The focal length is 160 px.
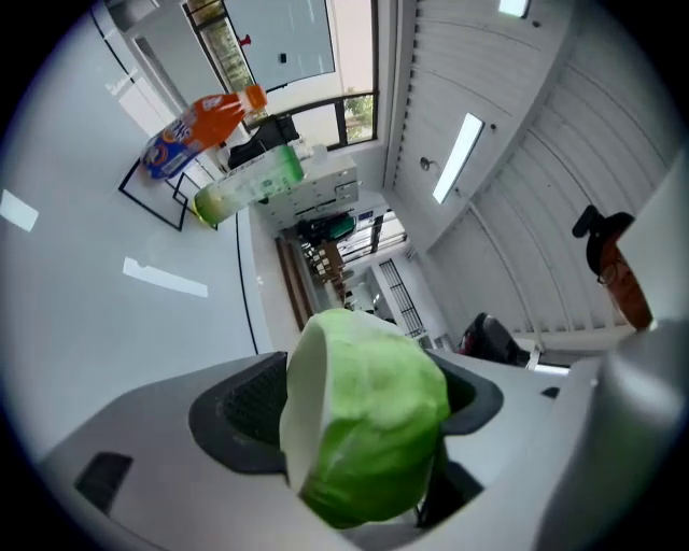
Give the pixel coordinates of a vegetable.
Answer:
[371,435]

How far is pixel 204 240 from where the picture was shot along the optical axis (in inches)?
7.38

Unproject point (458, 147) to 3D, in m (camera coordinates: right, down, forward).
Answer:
(1.120, -1.287, 1.200)

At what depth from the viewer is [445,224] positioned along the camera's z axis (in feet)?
7.22

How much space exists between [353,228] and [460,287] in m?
2.79

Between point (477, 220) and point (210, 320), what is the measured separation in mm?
2617

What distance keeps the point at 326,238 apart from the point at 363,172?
172.9 cm

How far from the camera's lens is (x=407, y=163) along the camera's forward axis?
8.685 feet

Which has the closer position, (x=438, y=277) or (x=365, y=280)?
(x=438, y=277)

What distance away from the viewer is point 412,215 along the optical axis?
131.77 inches

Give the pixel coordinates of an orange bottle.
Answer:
(200, 127)

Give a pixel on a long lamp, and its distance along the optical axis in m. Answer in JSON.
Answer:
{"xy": [457, 156], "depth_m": 1.275}

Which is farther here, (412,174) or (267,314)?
(412,174)

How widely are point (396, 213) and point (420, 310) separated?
10.627 feet

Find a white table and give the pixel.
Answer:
[74,324]

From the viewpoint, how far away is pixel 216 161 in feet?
4.69

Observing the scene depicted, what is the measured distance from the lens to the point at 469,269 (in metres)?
2.27

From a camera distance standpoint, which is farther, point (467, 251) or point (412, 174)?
point (412, 174)

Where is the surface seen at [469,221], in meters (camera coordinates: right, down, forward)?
(1.722, -0.760, 1.907)

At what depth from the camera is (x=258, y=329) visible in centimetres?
25.6

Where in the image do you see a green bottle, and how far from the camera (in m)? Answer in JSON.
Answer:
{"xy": [247, 185], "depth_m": 0.187}

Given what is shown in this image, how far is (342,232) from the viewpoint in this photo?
392.6 cm
